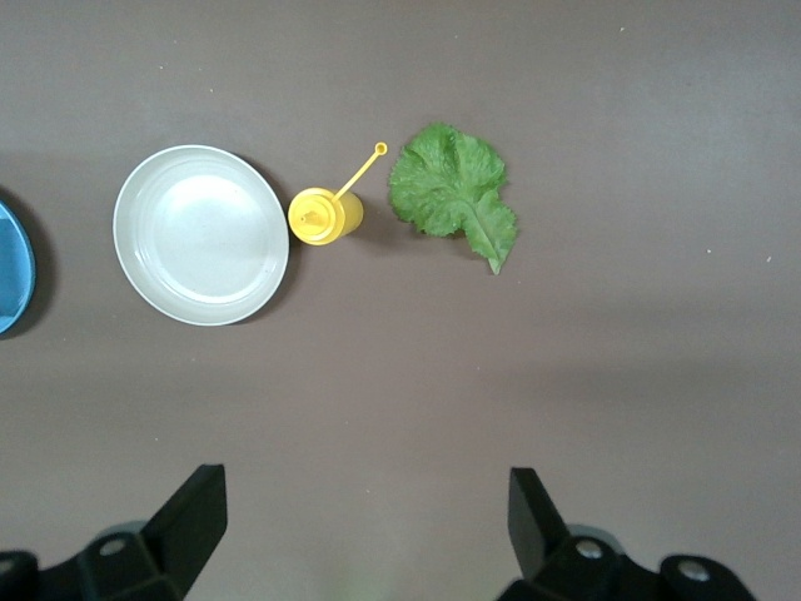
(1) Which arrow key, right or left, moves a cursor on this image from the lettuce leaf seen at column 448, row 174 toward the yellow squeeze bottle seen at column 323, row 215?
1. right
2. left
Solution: 2.
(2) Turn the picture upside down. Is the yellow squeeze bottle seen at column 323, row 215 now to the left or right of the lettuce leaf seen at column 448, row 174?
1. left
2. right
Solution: 2.
